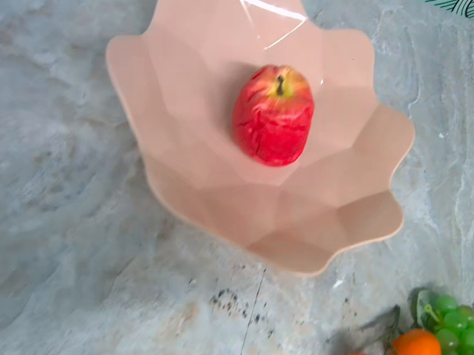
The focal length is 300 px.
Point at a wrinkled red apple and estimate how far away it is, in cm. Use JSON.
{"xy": [274, 105], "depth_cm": 22.6}
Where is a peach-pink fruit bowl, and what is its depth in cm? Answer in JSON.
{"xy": [310, 208], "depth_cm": 26.9}
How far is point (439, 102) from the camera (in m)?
0.439
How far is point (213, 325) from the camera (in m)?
0.228
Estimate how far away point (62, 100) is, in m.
0.235
